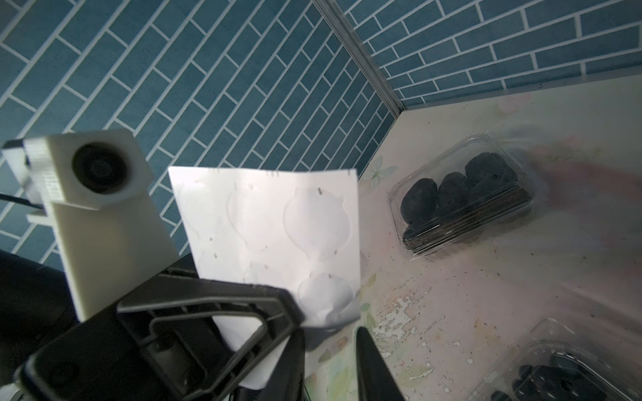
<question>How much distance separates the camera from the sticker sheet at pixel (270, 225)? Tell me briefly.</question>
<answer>That's 7.7 centimetres.</answer>
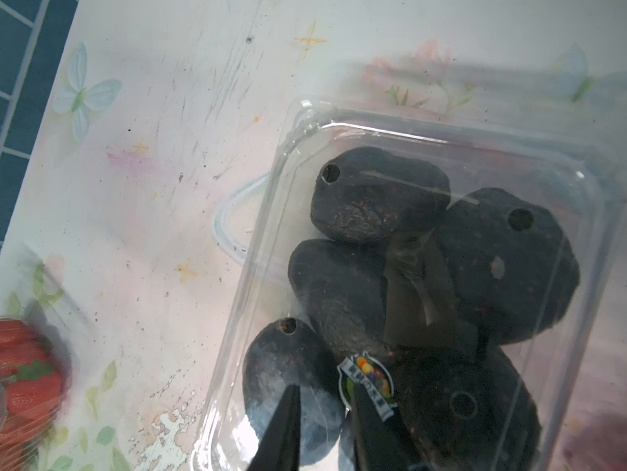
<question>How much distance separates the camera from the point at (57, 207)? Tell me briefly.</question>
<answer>That's 32.4 centimetres.</answer>
